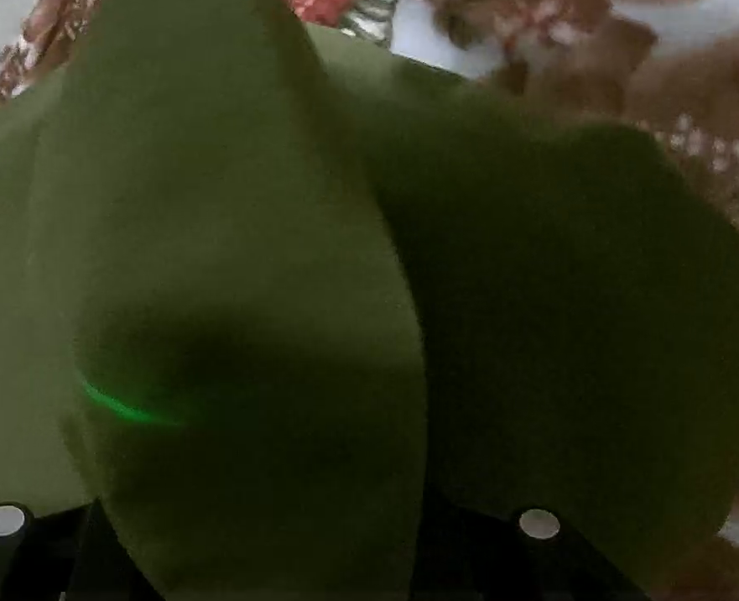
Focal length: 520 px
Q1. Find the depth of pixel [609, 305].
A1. 12.4 cm

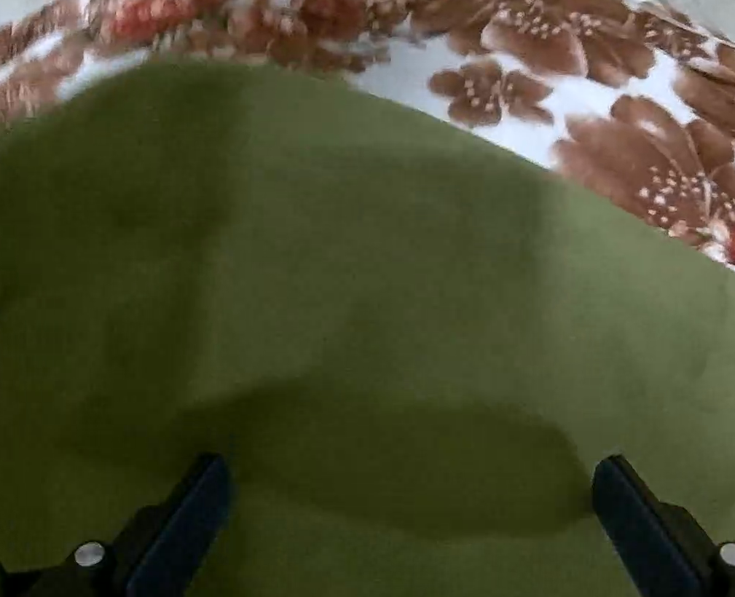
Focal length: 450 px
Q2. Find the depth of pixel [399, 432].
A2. 12.0 cm

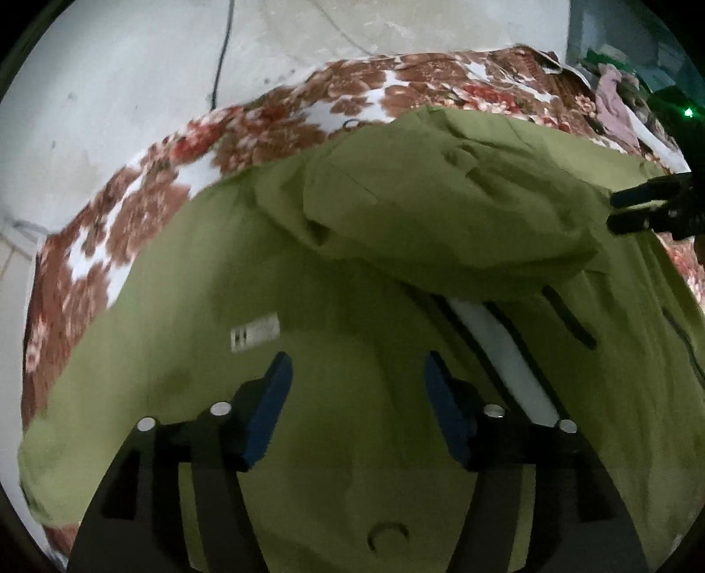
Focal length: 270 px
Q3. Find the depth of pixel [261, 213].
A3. 29.6 cm

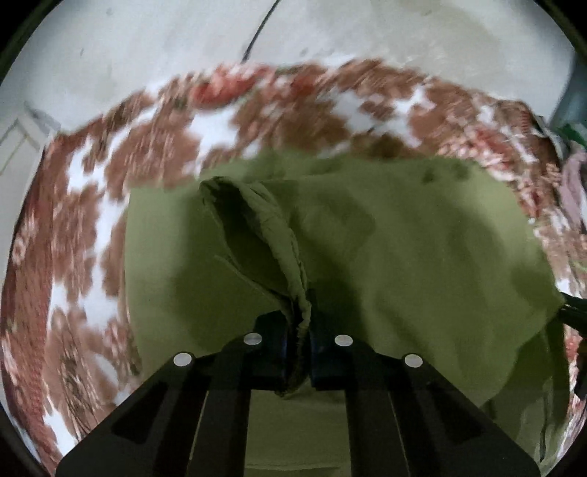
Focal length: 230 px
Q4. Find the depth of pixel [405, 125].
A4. 36.8 cm

